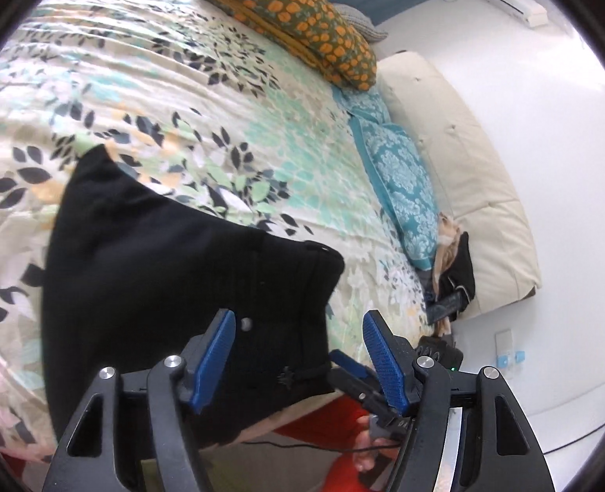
Of the spot at [378, 132] and the floral bedspread near [221, 108], the lower depth value goes to the floral bedspread near [221, 108].
The floral bedspread near [221, 108] and the cream headboard cushion near [476, 179] sit about 1022 mm from each other.
Given the cream headboard cushion near [476, 179] and the spot at [342, 201], the farther one from the lens is the cream headboard cushion near [476, 179].
Between the spot at [433, 357] and the spot at [334, 54], the nearer to the camera turns out to be the spot at [433, 357].
In the comparison between the spot at [96, 302] and the spot at [388, 180], the closer to the camera is the spot at [96, 302].
The depth of the spot at [489, 227] is 771 mm.
